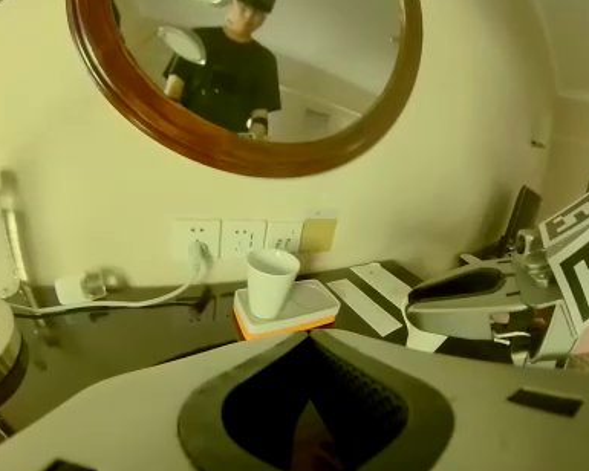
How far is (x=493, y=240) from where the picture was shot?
4.729ft

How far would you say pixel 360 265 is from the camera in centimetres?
69.7

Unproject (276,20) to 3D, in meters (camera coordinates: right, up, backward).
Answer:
(-0.040, 0.393, -0.321)

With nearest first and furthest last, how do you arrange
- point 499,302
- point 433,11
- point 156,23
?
point 499,302
point 156,23
point 433,11

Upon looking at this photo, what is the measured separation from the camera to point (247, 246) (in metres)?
0.495

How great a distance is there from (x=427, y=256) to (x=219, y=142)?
933mm

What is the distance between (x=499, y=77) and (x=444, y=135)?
64.6 cm

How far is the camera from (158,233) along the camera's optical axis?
0.402 metres

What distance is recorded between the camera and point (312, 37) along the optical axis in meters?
0.361

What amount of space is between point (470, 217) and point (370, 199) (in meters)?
0.819

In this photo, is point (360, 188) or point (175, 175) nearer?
point (175, 175)

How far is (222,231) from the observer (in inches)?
18.02

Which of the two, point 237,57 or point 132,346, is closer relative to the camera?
point 132,346

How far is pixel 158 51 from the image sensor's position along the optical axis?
0.898 feet

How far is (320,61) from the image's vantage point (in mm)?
391

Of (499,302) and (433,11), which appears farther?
(433,11)

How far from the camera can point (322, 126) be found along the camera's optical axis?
0.452 meters

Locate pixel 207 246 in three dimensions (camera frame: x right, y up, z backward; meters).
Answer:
(-0.175, -0.025, -0.453)

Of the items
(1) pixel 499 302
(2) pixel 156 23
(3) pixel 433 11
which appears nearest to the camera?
(1) pixel 499 302

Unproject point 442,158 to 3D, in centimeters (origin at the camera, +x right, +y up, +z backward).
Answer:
(54.1, 27.5, -71.6)

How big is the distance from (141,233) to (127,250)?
0.145 ft

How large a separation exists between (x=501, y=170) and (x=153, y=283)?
5.689 ft

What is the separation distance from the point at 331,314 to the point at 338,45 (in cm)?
55.6
